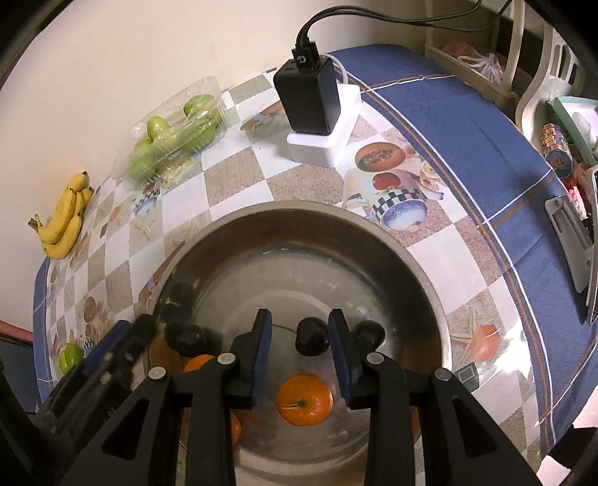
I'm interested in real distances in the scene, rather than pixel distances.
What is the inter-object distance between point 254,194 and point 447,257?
0.612 feet

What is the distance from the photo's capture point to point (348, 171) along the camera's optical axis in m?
0.203

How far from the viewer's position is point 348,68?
0.878 ft

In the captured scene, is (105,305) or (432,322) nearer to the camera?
(432,322)

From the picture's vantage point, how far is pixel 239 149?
247mm

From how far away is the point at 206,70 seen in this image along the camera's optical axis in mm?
273

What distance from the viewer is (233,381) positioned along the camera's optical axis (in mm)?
70

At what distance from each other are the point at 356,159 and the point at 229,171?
13.9cm

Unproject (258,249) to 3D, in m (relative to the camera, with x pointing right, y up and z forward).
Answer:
(-0.033, 0.006, 0.189)

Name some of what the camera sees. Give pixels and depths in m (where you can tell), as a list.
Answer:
- white chair (539, 89)
- steel bowl (392, 262): 0.141 m
- white block (316, 148): 0.190 m

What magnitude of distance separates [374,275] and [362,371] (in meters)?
0.095

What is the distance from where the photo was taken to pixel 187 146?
247 millimetres

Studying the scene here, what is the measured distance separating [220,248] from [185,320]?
0.247 feet

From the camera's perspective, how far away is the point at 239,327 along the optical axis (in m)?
0.179

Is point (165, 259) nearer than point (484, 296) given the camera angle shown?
No

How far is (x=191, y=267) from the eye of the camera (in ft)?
0.596

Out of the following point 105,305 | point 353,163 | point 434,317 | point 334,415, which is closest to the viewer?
point 434,317

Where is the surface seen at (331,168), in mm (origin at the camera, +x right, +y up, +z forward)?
(32, 87, 209)
